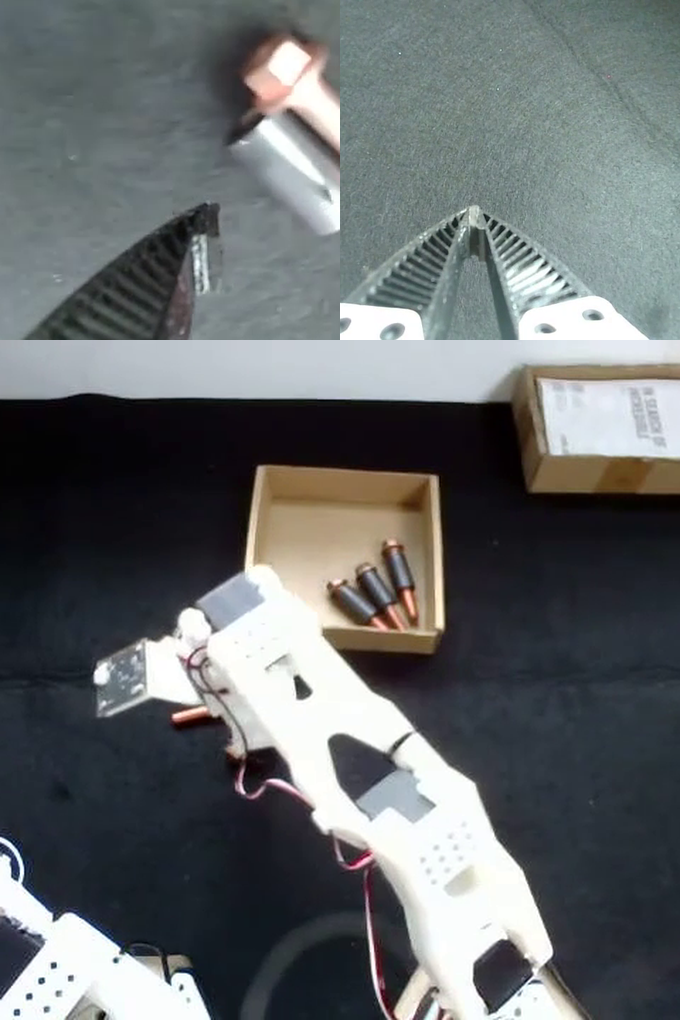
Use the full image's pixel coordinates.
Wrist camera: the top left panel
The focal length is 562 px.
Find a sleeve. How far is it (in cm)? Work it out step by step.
Position in the image: (297, 169)
Opposite edges: (276, 197), (324, 145)
Size in pixels = sqrt((324 - 276)**2 + (197 - 145)**2) = 71 px
True size ~ 2.0 cm
Distance = focal length * true size / size in pixels = 562 * 2.0 / 71 = 15.8 cm
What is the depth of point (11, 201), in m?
0.18
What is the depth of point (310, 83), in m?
0.14
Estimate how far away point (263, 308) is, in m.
0.20
